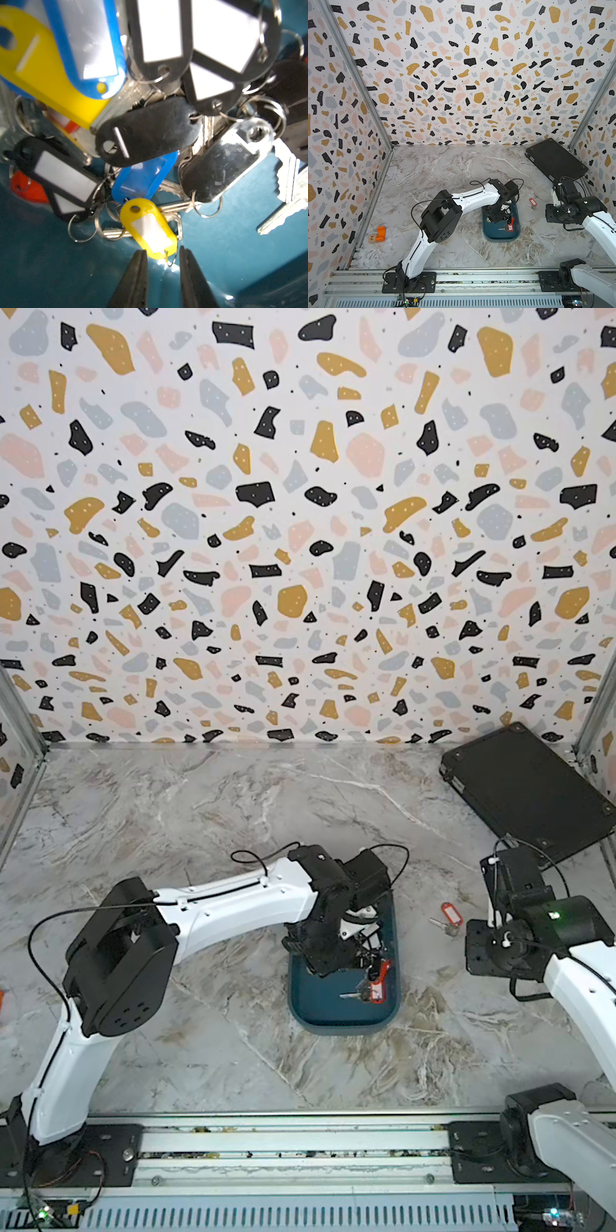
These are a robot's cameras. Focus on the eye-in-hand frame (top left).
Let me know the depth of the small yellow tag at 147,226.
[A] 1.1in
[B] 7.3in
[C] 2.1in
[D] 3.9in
[D] 3.9in
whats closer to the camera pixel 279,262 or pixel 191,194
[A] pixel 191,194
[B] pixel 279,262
[A] pixel 191,194
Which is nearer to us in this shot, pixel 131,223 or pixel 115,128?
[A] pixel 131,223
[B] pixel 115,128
[B] pixel 115,128
